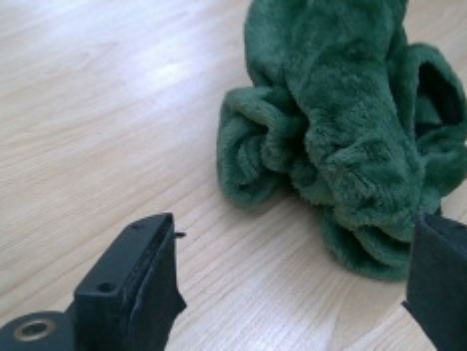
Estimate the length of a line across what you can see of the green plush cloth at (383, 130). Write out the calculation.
True size ≈ 12.5 cm
Edge pixels: (245, 51), (464, 176)
Apparent size = √((464 − 245)² + (176 − 51)²) = 252 px
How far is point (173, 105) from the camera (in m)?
0.30
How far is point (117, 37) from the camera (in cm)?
35.0
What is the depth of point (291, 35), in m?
0.21
